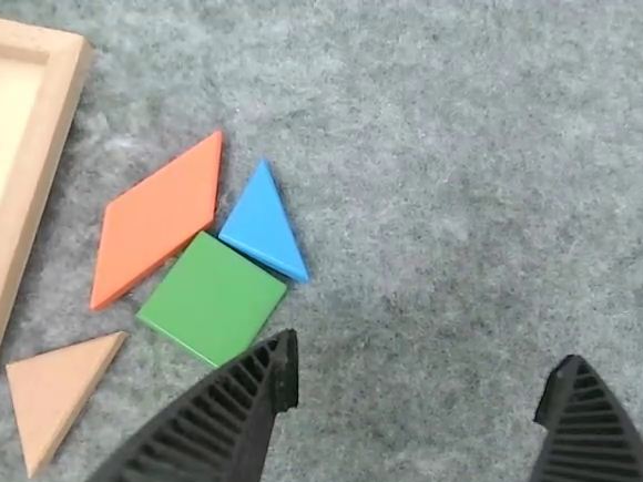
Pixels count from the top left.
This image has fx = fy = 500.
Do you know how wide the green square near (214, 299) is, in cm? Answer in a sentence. The width of the green square near (214, 299) is 3.6 centimetres.
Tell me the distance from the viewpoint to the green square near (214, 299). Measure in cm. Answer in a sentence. In camera coordinates, the green square near (214, 299) has a depth of 16.6 centimetres.
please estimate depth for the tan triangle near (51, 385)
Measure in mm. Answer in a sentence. In camera coordinates, the tan triangle near (51, 385) has a depth of 153 millimetres.
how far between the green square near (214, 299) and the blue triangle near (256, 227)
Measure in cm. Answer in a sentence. Taking depth into account, the green square near (214, 299) and the blue triangle near (256, 227) are 2.9 centimetres apart.
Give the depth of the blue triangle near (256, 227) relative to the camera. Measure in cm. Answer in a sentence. The distance from the camera to the blue triangle near (256, 227) is 17.5 centimetres.
